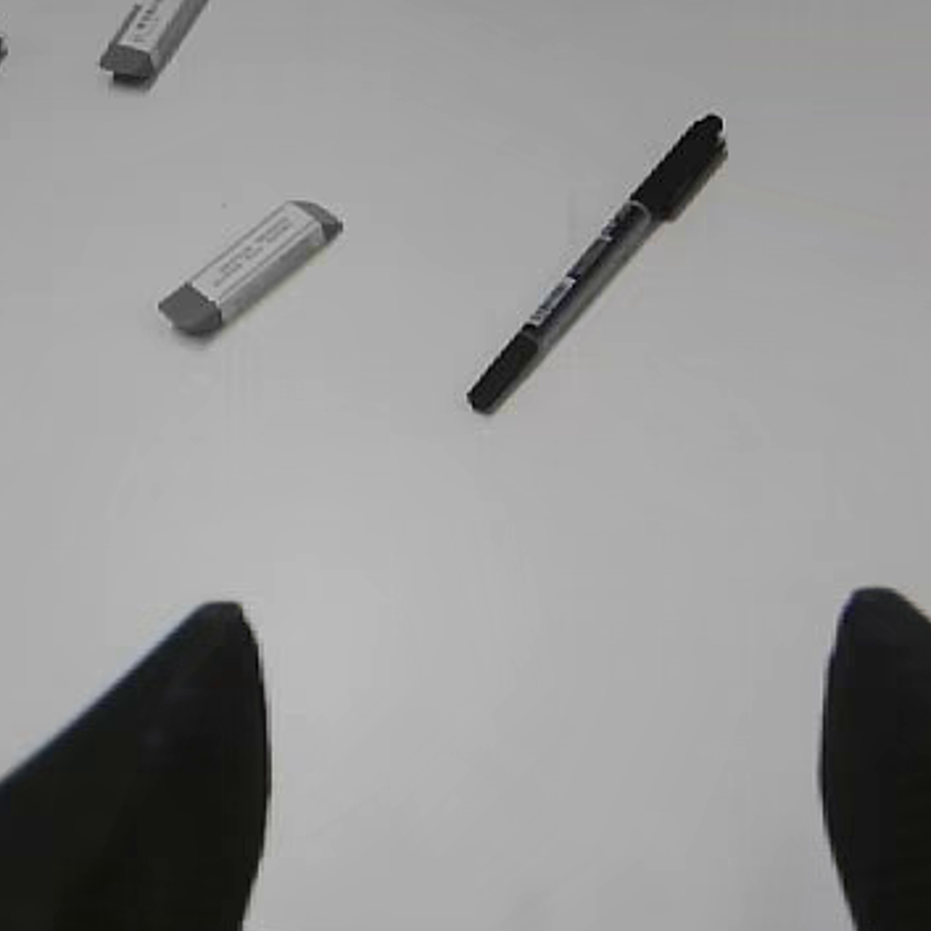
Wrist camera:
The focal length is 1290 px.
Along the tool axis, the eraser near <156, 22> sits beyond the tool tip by 389 mm.
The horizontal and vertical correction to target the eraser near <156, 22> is 134 mm to the left and 13 mm up.
